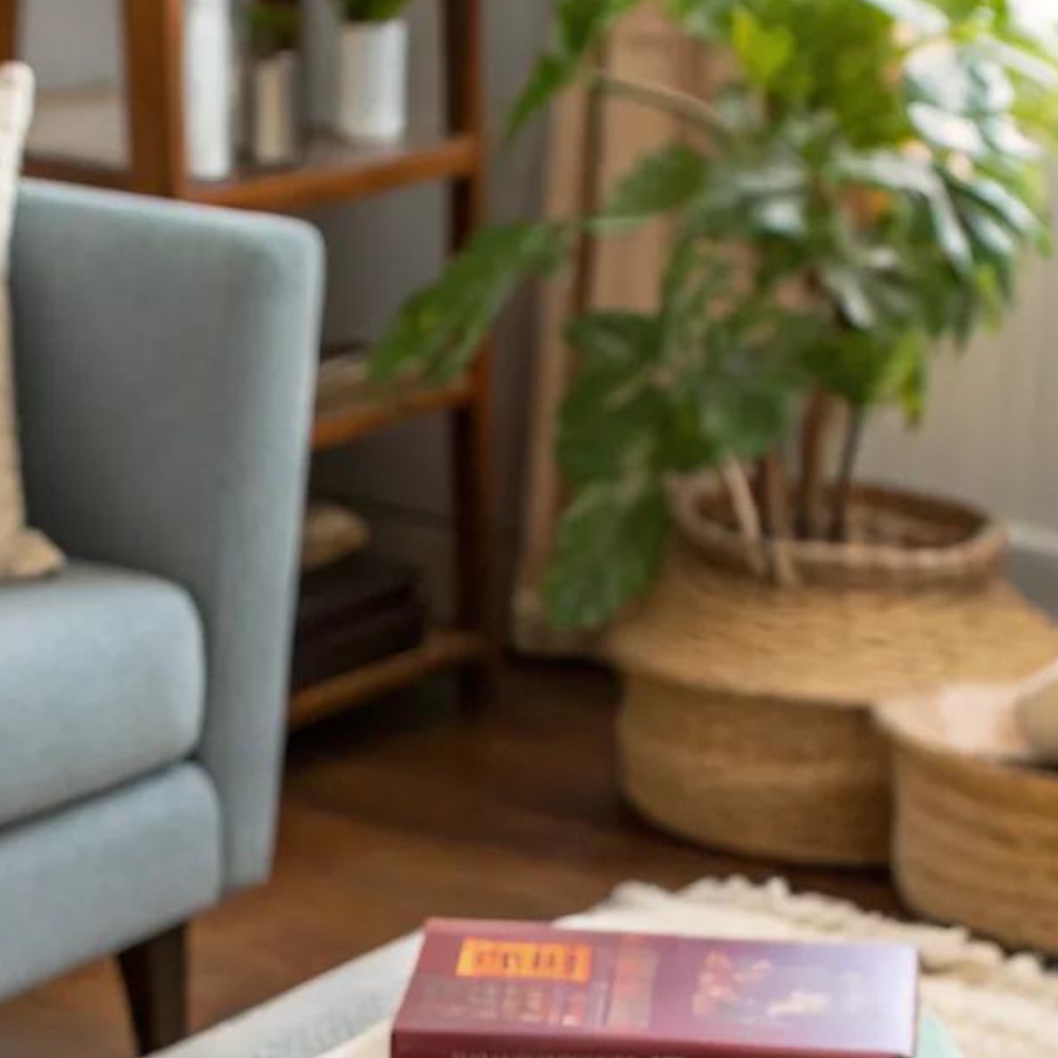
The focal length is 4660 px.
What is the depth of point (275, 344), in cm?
279.8
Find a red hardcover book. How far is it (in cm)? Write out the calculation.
Pixel: (655, 1009)
Opposite edges: (402, 998), (914, 1019)
Span in the image = sqrt((914 - 402)^2 + (1019 - 998)^2) = 512 px
True span ≈ 24.5 cm
Depth = focal length * true span / span in the image = 4660 * 24.5 / 512 = 223.0 cm
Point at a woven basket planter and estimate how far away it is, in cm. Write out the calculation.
Pixel: (802, 668)
Opposite edges: (624, 790), (998, 531)
Span in the image = sqrt((998 - 624)^2 + (790 - 531)^2) = 455 px
True span ≈ 32.6 cm
Depth = focal length * true span / span in the image = 4660 * 32.6 / 455 = 333.9 cm
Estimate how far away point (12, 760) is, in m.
2.714
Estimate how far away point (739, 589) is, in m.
3.363
